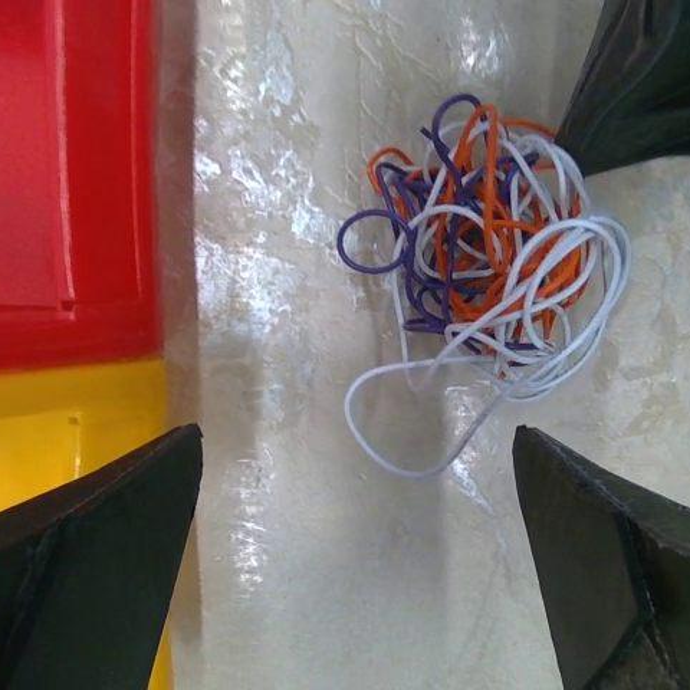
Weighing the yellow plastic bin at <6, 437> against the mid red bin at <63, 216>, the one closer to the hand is the mid red bin.
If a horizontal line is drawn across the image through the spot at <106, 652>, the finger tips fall above it.
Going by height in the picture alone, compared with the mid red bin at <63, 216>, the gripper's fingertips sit lower.
